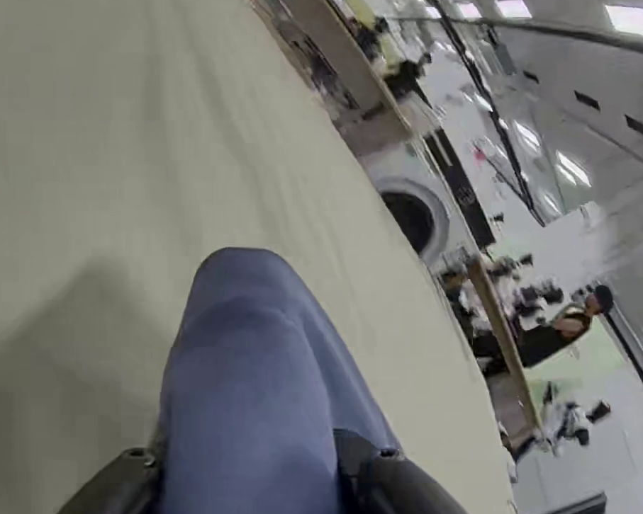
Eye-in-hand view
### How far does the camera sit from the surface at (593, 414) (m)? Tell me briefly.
Close to 3.57 meters.

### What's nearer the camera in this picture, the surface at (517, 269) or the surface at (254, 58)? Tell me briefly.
The surface at (254, 58) is the nearer one.

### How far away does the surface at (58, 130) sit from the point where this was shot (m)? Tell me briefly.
About 0.16 meters.

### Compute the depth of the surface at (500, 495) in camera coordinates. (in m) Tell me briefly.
Depth: 0.94 meters.

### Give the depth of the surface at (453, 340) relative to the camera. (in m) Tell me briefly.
Its depth is about 1.07 meters.

